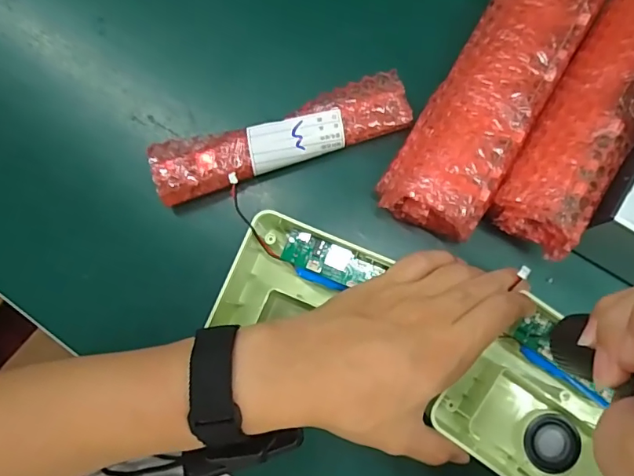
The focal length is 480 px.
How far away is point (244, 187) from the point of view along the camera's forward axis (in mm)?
370

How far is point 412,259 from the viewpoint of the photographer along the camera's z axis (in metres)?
0.299

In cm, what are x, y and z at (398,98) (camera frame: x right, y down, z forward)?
(6.0, -10.3, 35.2)

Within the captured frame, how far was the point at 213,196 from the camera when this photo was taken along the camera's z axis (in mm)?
373

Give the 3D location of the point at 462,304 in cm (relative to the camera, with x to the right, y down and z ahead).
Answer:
(8.4, 3.8, 27.3)

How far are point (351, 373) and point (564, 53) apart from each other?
0.830 ft

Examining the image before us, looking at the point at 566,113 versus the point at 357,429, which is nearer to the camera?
the point at 357,429

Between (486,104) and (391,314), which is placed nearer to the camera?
(391,314)

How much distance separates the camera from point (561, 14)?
315 millimetres

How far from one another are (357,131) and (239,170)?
0.298 ft

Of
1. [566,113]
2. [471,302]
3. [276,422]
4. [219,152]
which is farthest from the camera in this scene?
[219,152]

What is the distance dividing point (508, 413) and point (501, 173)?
172 millimetres

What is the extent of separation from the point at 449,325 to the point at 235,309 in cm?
15.9

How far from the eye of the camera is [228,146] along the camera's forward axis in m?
0.356

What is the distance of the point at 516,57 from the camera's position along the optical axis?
31.5 cm

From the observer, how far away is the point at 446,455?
286 millimetres

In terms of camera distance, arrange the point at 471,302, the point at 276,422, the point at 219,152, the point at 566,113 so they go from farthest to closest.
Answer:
the point at 219,152
the point at 566,113
the point at 471,302
the point at 276,422

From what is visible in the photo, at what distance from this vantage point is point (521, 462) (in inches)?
12.64

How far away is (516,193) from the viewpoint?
0.974 ft

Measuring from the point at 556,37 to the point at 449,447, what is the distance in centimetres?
27.5

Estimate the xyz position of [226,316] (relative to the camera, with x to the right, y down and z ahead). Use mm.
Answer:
(-65, 57, 347)

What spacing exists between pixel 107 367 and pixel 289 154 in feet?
0.611

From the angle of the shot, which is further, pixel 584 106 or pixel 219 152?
pixel 219 152
